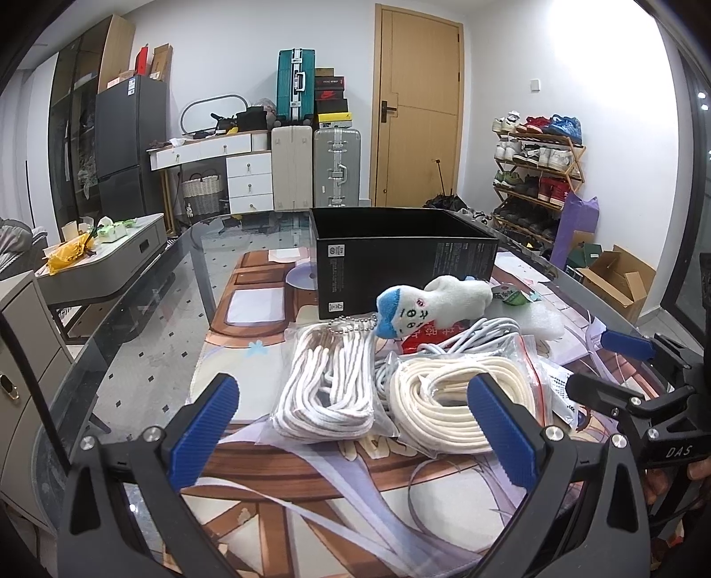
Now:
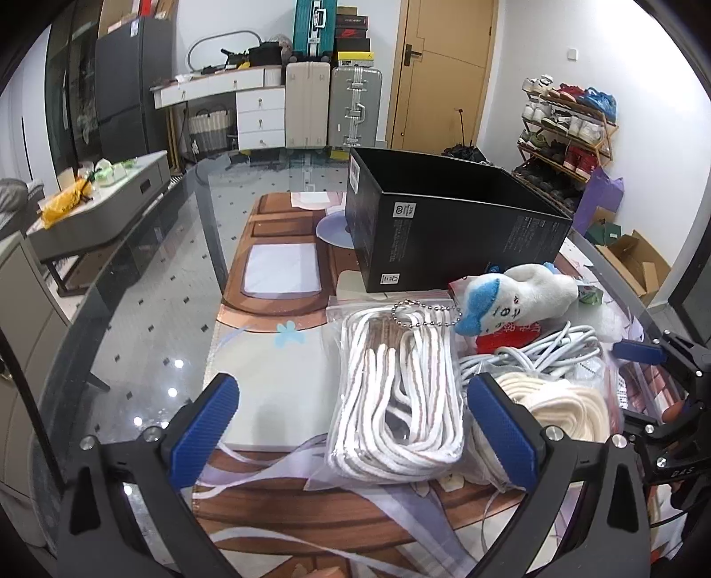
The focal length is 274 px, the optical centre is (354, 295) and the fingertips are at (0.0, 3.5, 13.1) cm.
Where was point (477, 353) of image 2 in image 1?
[403, 353]
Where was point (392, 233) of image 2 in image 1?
[330, 269]
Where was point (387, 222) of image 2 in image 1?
[324, 261]
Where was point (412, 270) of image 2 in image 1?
[353, 298]
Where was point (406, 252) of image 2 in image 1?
[345, 283]
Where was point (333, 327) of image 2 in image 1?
[290, 343]
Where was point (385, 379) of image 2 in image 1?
[318, 367]
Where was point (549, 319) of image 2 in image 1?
[468, 320]
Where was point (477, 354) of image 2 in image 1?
[404, 354]
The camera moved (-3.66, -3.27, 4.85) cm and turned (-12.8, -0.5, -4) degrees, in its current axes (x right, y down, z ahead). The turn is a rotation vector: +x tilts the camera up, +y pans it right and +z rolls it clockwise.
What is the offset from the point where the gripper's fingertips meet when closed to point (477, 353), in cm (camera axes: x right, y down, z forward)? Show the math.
Same point in image 1: (403, 353)
Lens distortion: too large to triangulate
Depth by eye ≈ 14.8 cm
Right of the camera ≈ 7.3 cm
Down from the camera ≈ 3.4 cm
From the fingertips = (right, down, depth) − fingertips = (7.3, 3.4, 14.8) − (0.0, 3.5, 13.1) = (7.3, -0.1, 1.7) cm
Would the fingertips close on that exact spot? no
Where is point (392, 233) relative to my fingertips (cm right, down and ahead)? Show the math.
Same point in image 1: (330, 269)
Lens distortion: small
With the camera's turn undone = (330, 269) rotated by (12.8, 0.5, 4) degrees = (335, 203)
Disparity in x = 335 − 392 = -57 px
Pixels from centre = 335 − 354 = -19 px
Depth = (focal length × move right − pixels from centre × move ahead) / disparity = (274 × (-3.66) − (-19) × 4.85) / (-57) = (-1002.84 − (-92.15)) / (-57) = -910.69 / (-57) = 16.0 cm
Right of the camera = (x − centre x) × depth / focal length = (392 − 354) × 16.0 / 274 = 2.2 cm
Down from the camera = (y − centre y) × depth / focal length = (233 − 295) × 16.0 / 274 = -3.6 cm
From the fingertips = (right, down, depth) − fingertips = (2.2, -3.6, 16.0) − (0.0, 3.5, 13.1) = (2.2, -7.1, 2.9) cm
Would the fingertips close on that exact spot? no
